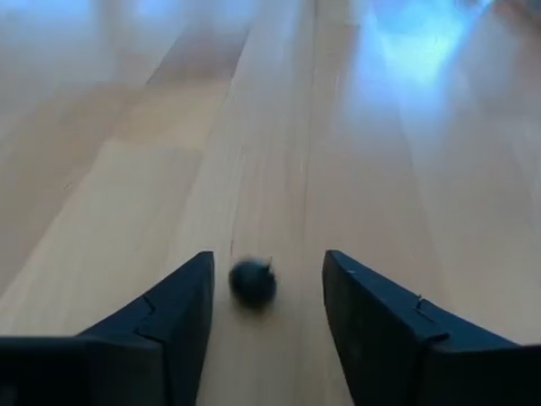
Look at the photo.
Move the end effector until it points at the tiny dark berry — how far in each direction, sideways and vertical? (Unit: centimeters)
left 0.5 / down 0.4
